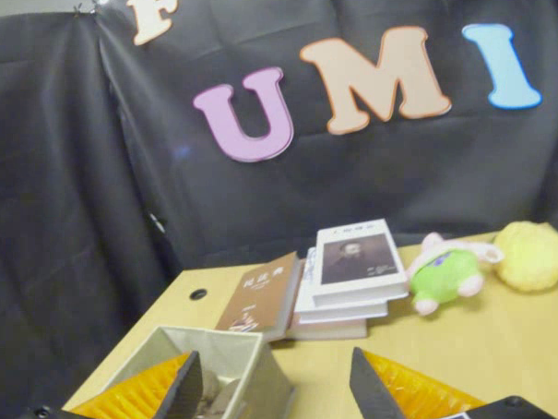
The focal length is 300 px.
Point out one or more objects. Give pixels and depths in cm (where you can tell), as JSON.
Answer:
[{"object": "brown book", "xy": [262, 296], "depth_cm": 61.9}, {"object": "wooden table", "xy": [529, 350]}, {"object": "grey-brown shoe", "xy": [214, 414]}, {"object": "yellow fluffy ball", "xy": [531, 256], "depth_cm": 42.9}, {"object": "green plush toy", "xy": [448, 274], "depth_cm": 47.1}]

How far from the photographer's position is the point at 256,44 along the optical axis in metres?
0.836

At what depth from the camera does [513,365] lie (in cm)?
30.6

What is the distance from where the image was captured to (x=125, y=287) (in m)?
0.961

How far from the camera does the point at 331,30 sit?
745 mm

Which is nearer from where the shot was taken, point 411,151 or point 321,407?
point 321,407

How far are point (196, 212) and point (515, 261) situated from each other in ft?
3.452

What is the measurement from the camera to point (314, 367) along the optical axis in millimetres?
463

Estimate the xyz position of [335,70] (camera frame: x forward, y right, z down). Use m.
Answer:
(0.798, 0.163, -0.474)

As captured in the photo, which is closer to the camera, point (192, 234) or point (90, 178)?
point (90, 178)

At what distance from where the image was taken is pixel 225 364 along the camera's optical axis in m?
0.412

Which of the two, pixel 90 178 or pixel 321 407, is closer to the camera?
pixel 321 407

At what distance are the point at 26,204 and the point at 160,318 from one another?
1.935 feet

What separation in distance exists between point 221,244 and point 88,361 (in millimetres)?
708

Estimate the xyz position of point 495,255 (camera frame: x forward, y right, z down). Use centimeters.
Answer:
(47.8, 42.6, 8.9)

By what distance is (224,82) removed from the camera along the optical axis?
924mm

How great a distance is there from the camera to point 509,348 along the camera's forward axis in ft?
1.124

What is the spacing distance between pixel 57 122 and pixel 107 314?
2.610 ft
